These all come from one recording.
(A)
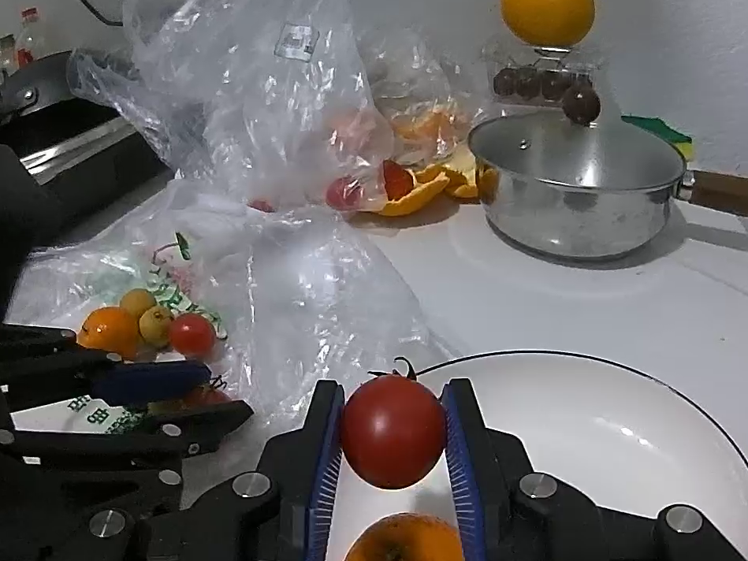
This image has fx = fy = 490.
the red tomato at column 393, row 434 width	1 inch.
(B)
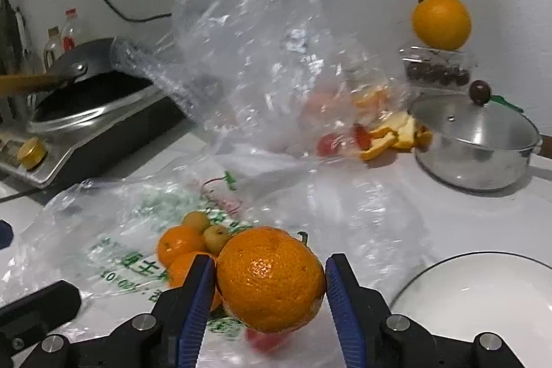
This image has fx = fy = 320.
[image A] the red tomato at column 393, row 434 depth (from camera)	4 inches.
